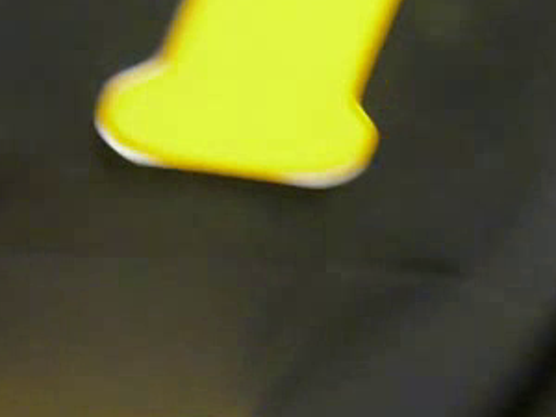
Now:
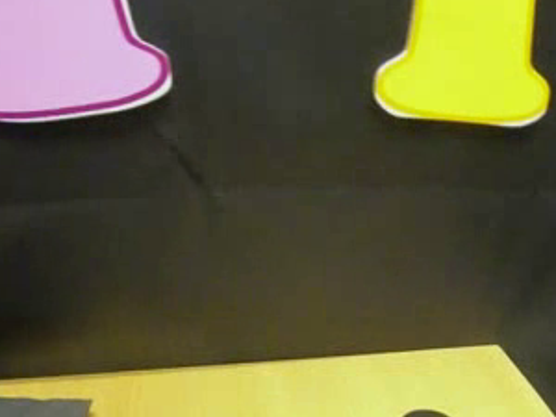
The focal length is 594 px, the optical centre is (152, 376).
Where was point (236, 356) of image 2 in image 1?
out of view
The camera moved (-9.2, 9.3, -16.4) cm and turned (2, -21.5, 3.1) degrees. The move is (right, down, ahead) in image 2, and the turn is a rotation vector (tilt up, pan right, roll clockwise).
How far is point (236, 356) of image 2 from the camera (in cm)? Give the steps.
Same point in image 1: out of view, so can't triangulate
Depth: about 63.6 cm
